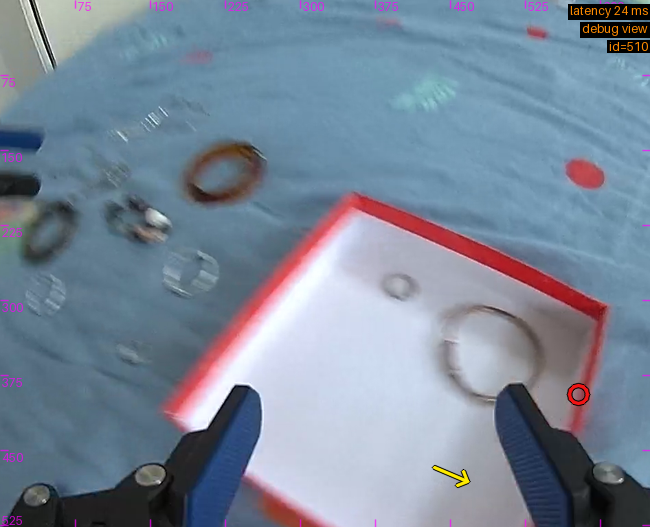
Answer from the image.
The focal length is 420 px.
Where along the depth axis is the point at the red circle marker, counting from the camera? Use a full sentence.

Measured from the camera, the point at the red circle marker is 8.4 inches away.

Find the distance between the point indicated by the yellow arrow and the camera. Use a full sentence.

The point indicated by the yellow arrow sits 8.4 inches from the camera.

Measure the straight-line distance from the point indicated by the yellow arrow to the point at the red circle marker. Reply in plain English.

Straight-line distance, the point indicated by the yellow arrow to the point at the red circle marker: 3.4 inches.

